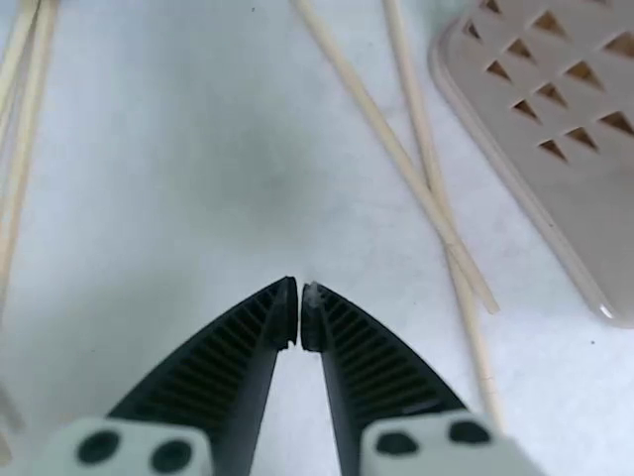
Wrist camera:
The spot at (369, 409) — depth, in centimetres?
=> roughly 8.4 cm
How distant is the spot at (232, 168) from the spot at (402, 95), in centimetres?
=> roughly 7.6 cm
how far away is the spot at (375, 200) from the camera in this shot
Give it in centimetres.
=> roughly 18.2 cm
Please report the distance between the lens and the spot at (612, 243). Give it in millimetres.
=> roughly 139 mm
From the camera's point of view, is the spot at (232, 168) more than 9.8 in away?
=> nope
